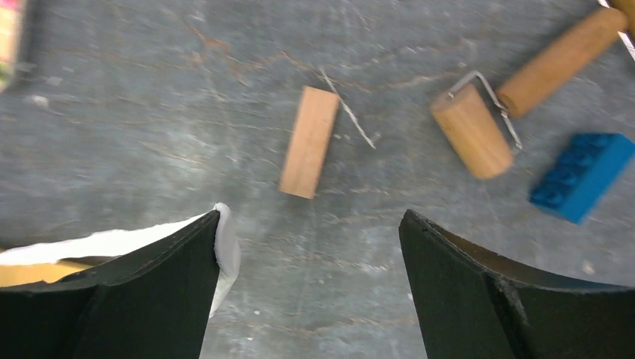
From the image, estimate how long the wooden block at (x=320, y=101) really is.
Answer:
0.07 meters
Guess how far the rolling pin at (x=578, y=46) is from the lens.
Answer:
0.21 meters
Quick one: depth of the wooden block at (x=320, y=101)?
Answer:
0.22 meters
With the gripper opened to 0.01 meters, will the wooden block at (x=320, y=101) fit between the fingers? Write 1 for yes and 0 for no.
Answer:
0
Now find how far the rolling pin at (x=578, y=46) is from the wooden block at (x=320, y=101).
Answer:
0.17 meters
